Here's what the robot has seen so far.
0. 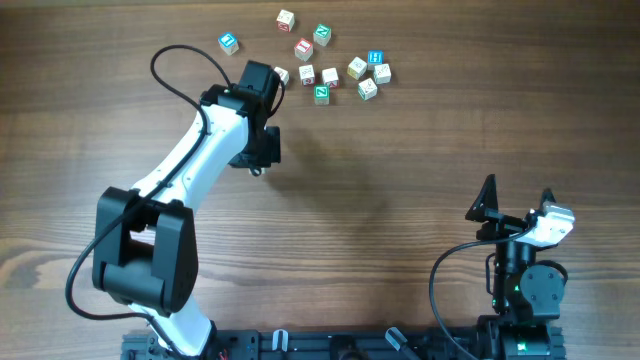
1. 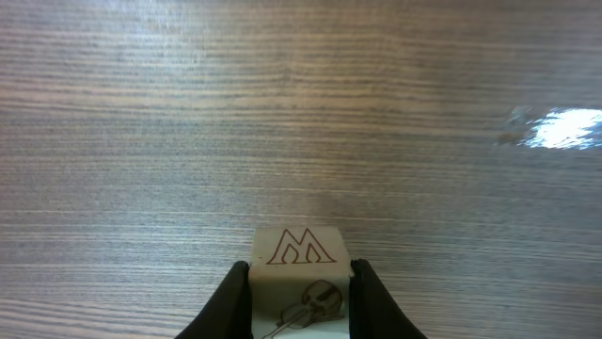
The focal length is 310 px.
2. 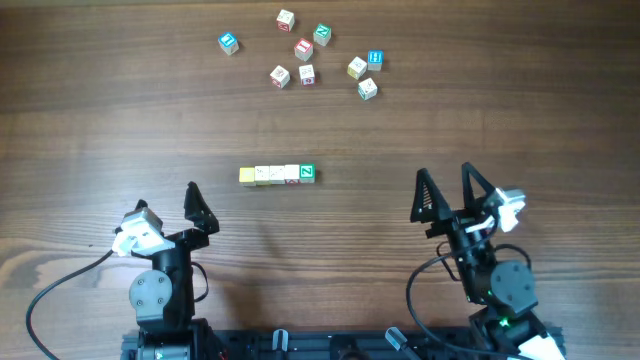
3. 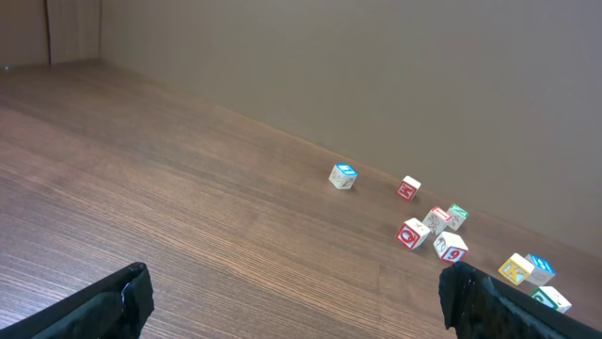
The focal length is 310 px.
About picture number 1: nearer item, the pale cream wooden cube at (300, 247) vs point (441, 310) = pale cream wooden cube at (300, 247)
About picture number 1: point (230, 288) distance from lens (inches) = 3
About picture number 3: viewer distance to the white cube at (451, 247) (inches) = 17
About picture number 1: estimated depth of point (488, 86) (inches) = 5
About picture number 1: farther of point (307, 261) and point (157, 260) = point (157, 260)
